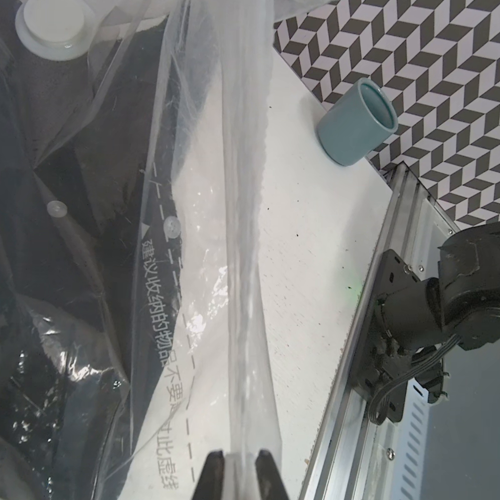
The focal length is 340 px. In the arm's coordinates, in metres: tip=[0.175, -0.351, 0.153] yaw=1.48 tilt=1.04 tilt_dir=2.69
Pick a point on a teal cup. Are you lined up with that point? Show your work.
Teal cup: at (354, 124)
Going straight down, the gripper lands at: (209, 449)
Offset right in the picture ≈ 0.253 m
Offset up in the picture ≈ 0.325 m
Picture right, in the arm's axes = (cos(yaw), sin(yaw)) = (cos(1.48), sin(1.48)) = (0.091, 0.996)
Picture up, in the arm's axes = (-sin(yaw), cos(yaw)) = (-0.996, 0.091)
Move = offset right × picture right + offset up × picture up = 0.253 × (0.091, 0.996) + 0.325 × (-0.996, 0.091) = (-0.301, 0.282) m
New position = tip + move = (0.175, -0.351) + (-0.301, 0.282) = (-0.126, -0.069) m
Length of the move = √((-0.301)² + 0.282²) = 0.412 m
Lined up (within 0.02 m)? 0.412 ≥ 0.02, so no
